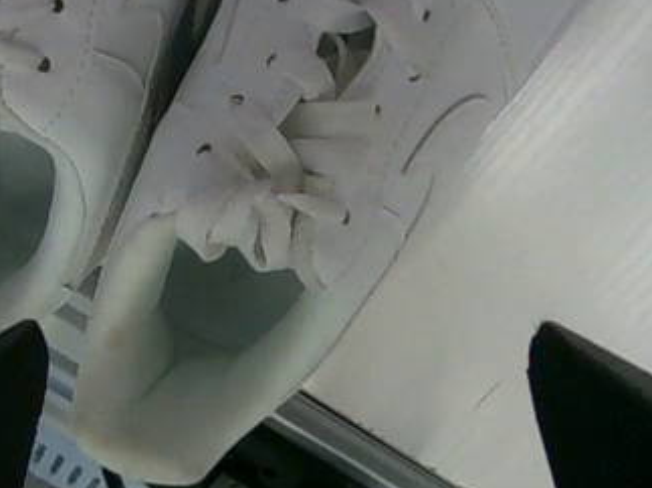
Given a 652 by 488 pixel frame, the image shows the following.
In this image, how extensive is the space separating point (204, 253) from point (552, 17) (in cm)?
11.3

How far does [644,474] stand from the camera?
97mm

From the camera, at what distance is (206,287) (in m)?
0.278

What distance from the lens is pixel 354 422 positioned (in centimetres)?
35.7

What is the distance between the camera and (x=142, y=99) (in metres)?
0.219

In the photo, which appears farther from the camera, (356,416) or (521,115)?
(356,416)

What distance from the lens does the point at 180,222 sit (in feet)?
0.603

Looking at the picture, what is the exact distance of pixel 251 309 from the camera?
0.272 m

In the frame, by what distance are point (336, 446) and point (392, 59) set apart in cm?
22.7

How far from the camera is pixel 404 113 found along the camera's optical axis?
192 millimetres

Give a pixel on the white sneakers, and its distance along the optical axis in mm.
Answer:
[259, 53], 184 mm

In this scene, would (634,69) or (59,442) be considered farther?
(59,442)

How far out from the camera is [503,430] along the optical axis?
13.37 inches

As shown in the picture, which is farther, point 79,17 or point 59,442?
point 59,442

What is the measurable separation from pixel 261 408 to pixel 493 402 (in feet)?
0.430

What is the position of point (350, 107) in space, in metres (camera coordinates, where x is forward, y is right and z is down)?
(0.181, 0.005, -0.031)

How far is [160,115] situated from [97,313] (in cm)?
6.2

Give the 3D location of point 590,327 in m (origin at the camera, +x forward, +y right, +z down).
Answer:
(0.306, 0.101, 0.032)
